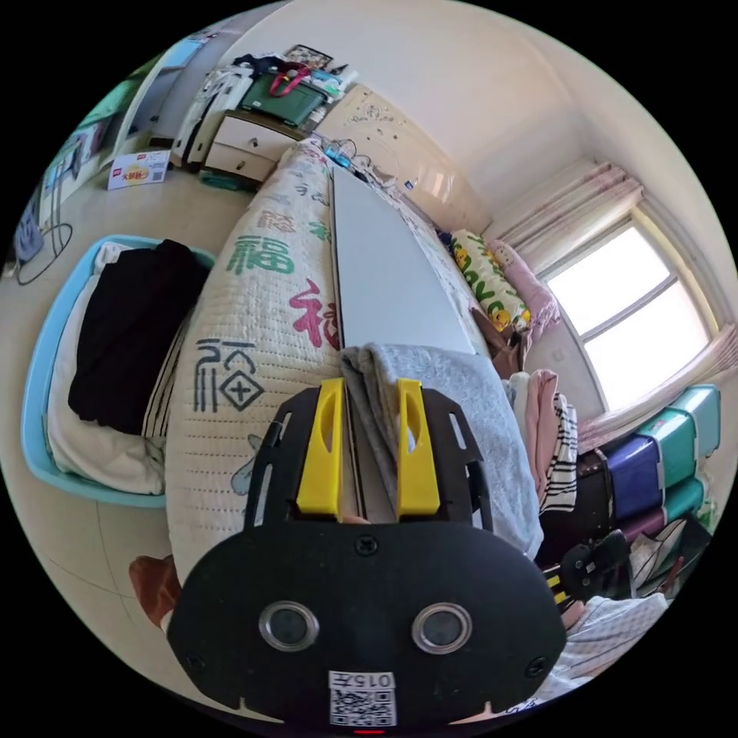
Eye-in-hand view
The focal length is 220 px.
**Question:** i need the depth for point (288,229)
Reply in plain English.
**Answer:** From where the picture was taken, point (288,229) is about 31.8 cm away.

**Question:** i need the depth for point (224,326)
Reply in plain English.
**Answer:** From where the picture was taken, point (224,326) is about 18.2 cm away.

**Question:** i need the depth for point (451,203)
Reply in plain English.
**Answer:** From where the picture was taken, point (451,203) is about 167.3 cm away.

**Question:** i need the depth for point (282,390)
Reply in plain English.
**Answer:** From where the picture was taken, point (282,390) is about 18.6 cm away.

